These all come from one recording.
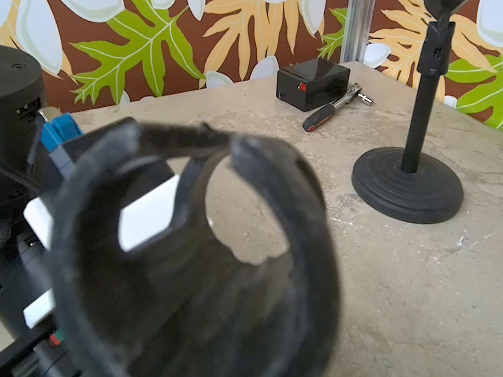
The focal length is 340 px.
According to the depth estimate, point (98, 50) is 53.8 centimetres from the camera.
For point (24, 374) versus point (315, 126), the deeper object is point (315, 126).
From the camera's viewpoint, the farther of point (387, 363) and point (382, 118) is point (382, 118).
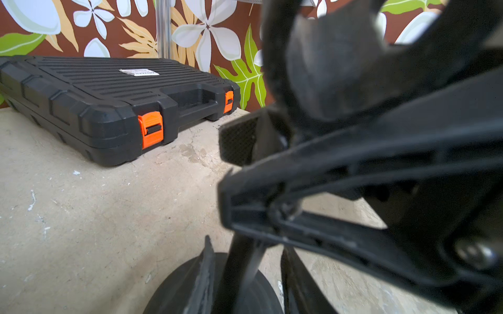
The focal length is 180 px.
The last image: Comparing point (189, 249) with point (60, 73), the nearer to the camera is point (189, 249).
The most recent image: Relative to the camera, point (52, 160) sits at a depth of 23.5 centimetres.
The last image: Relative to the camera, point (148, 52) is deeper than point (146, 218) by 38.5 centimetres.
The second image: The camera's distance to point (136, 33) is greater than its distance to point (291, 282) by 45.0 centimetres.
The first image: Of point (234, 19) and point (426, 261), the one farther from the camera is point (234, 19).
